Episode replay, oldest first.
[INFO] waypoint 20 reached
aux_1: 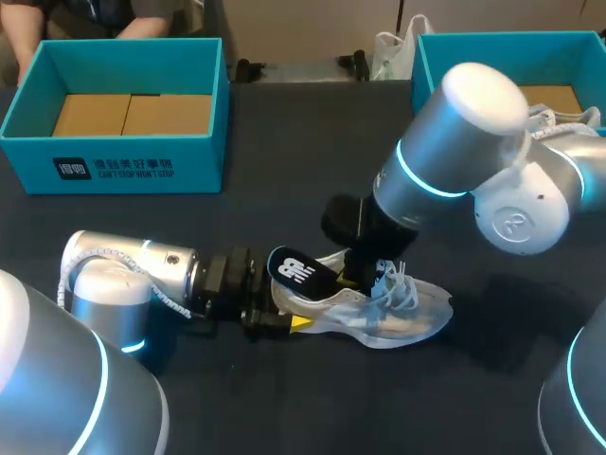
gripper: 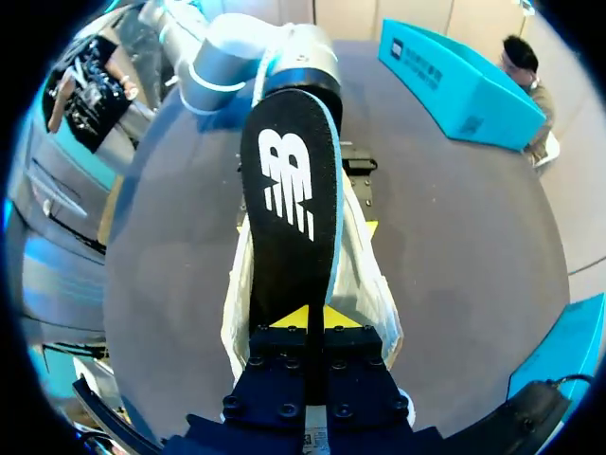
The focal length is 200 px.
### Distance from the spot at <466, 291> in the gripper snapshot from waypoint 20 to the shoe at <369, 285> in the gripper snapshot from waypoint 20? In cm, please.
17.1

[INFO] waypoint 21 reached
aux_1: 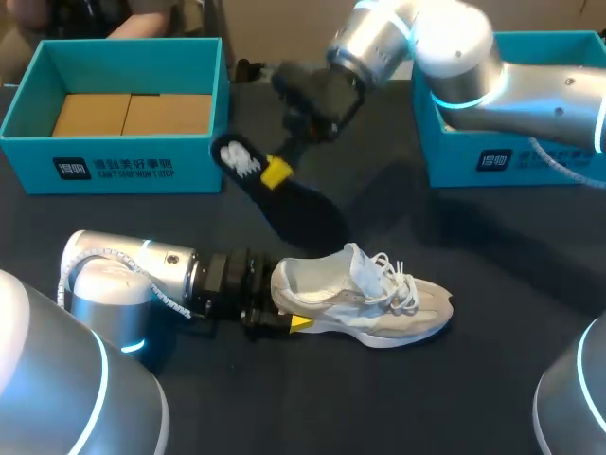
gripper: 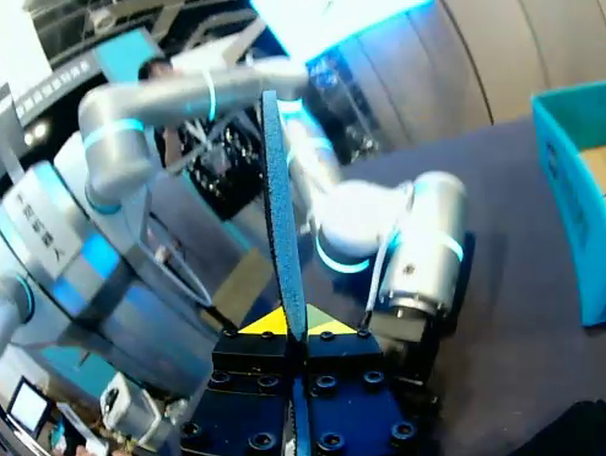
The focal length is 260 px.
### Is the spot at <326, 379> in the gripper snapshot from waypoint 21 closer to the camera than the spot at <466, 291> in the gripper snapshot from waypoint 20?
yes

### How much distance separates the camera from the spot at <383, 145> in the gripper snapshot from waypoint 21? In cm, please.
212.5

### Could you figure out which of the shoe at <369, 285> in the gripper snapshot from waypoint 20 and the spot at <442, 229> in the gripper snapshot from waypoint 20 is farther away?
spot at <442, 229> in the gripper snapshot from waypoint 20

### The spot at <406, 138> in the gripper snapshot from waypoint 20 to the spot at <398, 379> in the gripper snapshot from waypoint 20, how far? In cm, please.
31.9

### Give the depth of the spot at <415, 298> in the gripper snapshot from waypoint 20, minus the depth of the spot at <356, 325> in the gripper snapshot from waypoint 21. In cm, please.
-21.2

